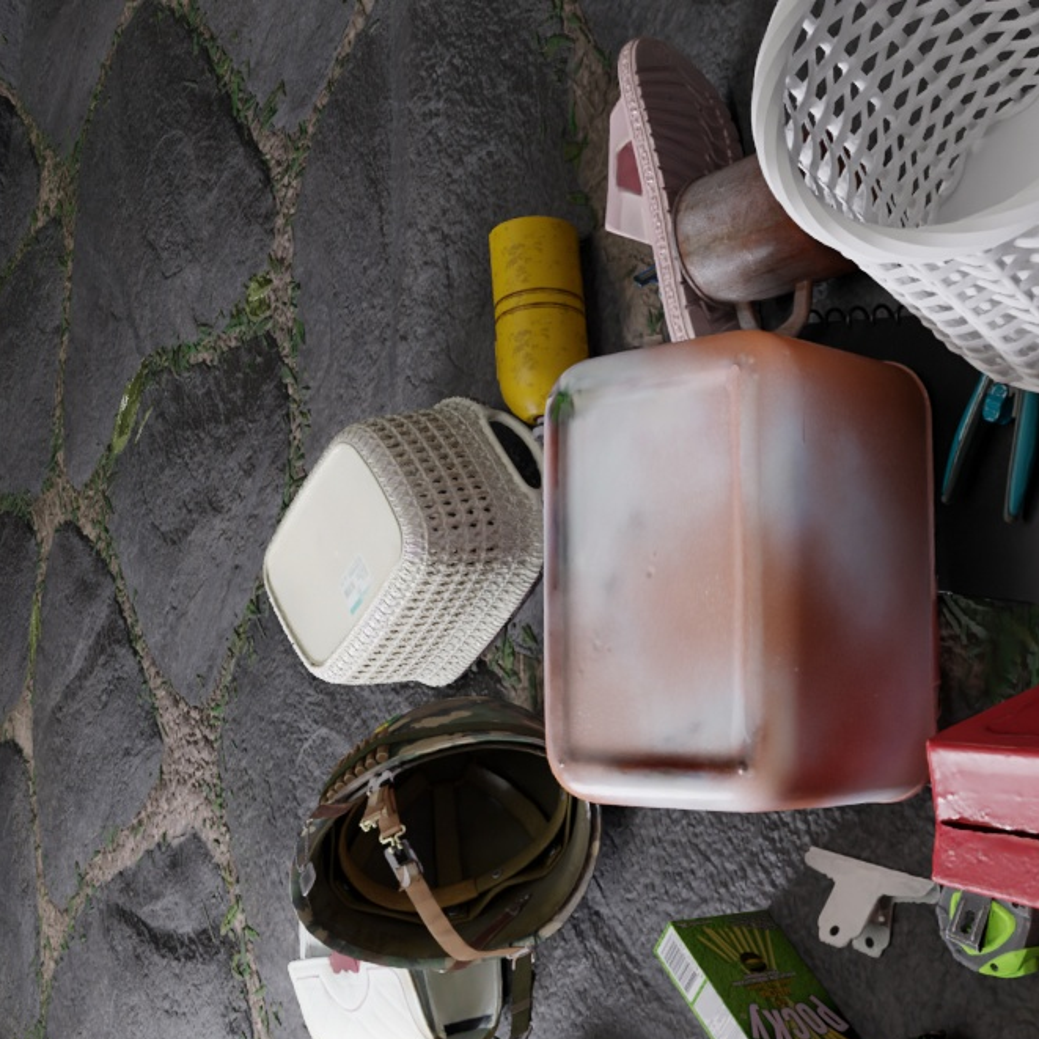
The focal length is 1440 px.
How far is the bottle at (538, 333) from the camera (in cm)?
110.1
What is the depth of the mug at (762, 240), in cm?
89.4
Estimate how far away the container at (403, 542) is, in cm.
116.4
